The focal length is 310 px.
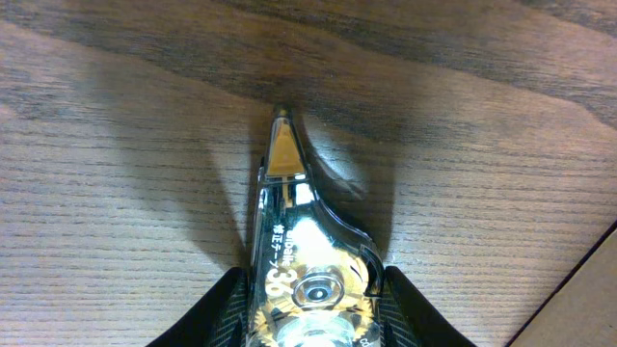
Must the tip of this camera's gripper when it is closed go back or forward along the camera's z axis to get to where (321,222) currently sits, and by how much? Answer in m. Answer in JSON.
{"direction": "back", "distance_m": 0.020}

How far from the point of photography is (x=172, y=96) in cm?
6.7

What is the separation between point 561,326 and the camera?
11.3 centimetres

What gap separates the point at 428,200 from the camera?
88mm

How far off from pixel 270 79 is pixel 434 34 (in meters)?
0.035

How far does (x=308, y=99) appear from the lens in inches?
2.74

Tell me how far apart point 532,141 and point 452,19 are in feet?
0.133

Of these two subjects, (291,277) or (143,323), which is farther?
(143,323)

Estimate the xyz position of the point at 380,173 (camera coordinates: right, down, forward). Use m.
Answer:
(0.018, 0.000, 0.082)

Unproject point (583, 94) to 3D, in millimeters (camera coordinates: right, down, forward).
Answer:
(65, -19, 74)

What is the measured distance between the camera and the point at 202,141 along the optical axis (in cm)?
7.3

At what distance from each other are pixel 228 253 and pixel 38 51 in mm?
64

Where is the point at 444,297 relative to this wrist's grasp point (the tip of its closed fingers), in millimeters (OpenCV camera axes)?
(50, 11, 19)

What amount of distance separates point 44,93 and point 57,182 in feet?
0.076

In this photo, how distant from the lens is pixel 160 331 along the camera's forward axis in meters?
0.111

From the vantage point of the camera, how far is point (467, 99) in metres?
0.073

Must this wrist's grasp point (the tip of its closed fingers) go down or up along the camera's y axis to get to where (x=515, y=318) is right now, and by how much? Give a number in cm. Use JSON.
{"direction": "down", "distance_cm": 2.5}

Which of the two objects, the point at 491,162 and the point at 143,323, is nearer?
the point at 491,162

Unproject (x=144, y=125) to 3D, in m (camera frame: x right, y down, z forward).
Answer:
(-0.038, -0.011, 0.070)

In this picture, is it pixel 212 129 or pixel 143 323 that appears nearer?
pixel 212 129

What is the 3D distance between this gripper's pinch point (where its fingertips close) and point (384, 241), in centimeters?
2.7

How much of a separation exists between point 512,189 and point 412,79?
0.155ft

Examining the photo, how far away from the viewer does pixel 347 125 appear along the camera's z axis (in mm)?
74

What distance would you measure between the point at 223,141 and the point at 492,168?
0.231ft

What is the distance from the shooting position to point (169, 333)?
58 millimetres
